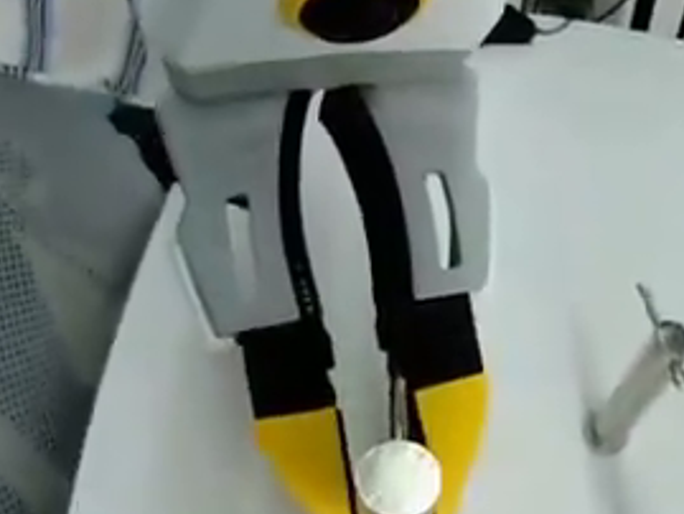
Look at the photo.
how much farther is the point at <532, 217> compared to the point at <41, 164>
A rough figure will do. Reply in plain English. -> 4 cm more distance.
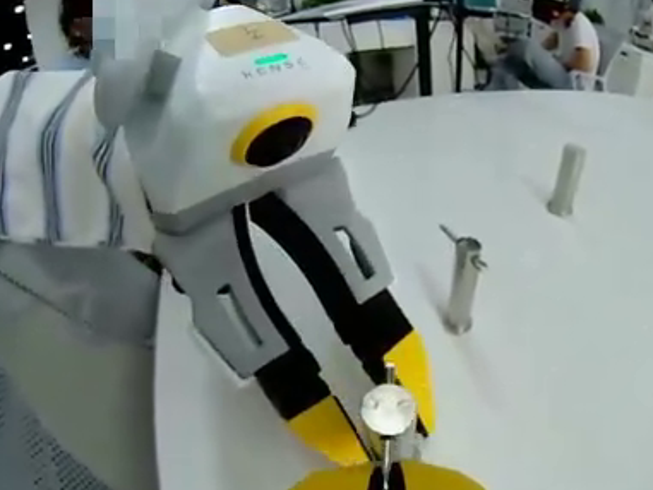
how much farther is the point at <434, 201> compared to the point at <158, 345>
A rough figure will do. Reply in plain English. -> 8 cm more distance.
